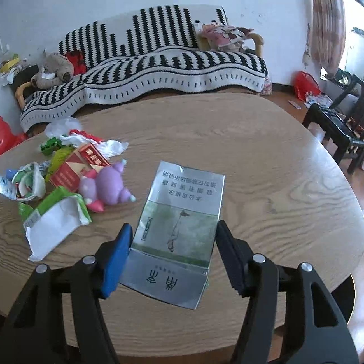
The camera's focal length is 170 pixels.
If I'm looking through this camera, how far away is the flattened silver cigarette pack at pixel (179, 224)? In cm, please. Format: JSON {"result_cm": 11.5}
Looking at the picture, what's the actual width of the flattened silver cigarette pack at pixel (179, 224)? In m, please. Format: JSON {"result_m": 0.054}
